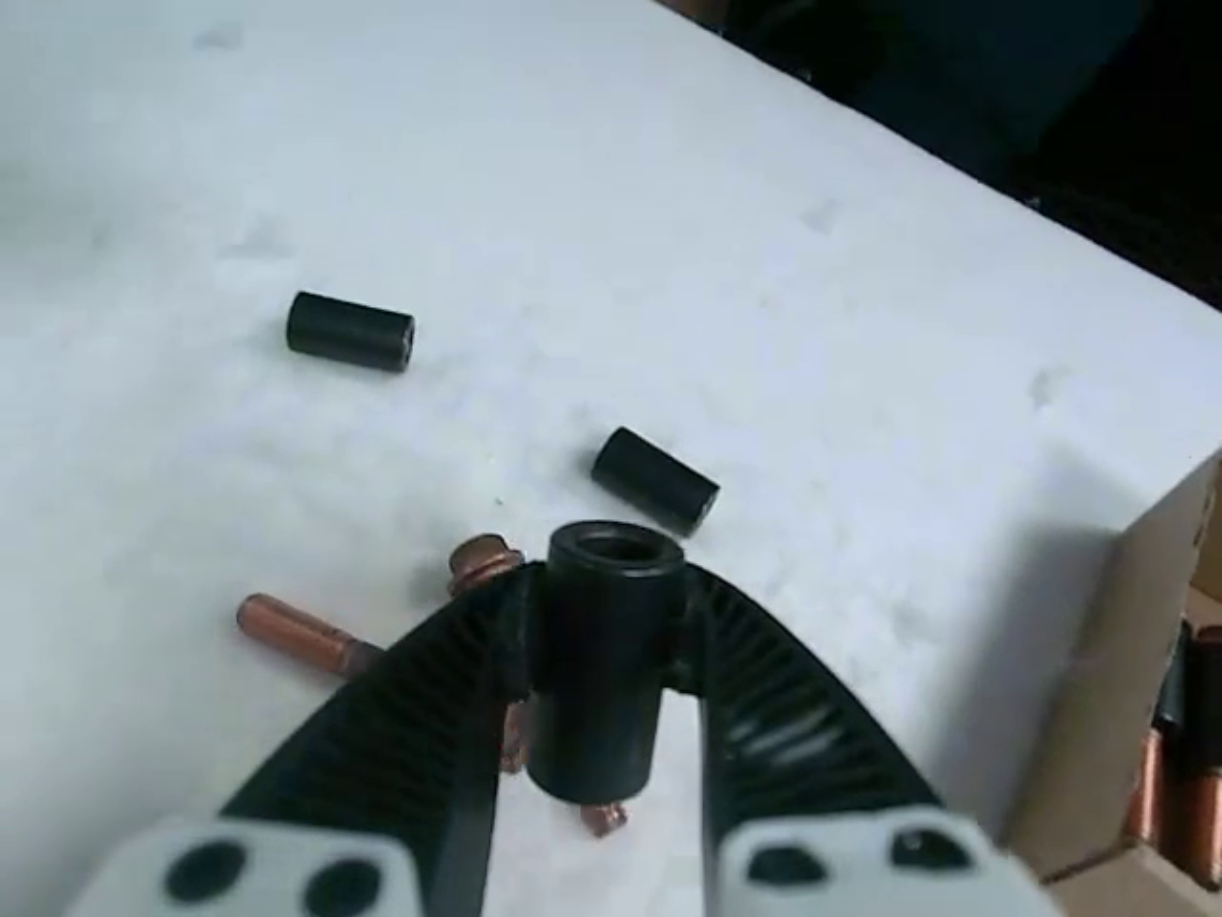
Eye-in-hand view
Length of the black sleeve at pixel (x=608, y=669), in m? 0.041 m
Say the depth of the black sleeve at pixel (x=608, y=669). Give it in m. 0.119 m
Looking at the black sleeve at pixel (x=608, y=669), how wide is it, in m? 0.021 m
